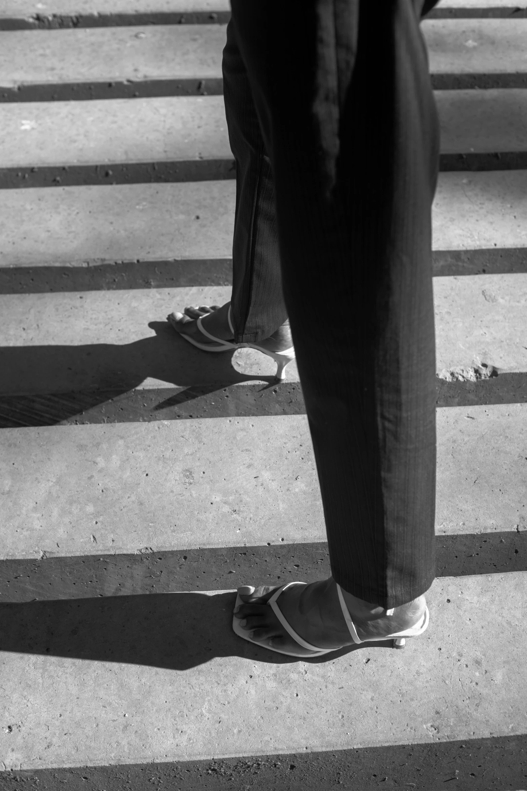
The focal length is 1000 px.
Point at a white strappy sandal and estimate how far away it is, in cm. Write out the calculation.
Pixel: (326, 650)
Edges: (232, 623), (422, 633)
Size in the image = sqrt((422 - 232)^2 + (633 - 623)^2) = 190 px
Actual size ≈ 23.5 cm
Depth = focal length * actual size / size in the image = 1000 * 23.5 / 190 = 123.7 cm
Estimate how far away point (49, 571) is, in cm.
132.9
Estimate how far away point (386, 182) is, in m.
0.895
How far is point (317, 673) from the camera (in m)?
1.258
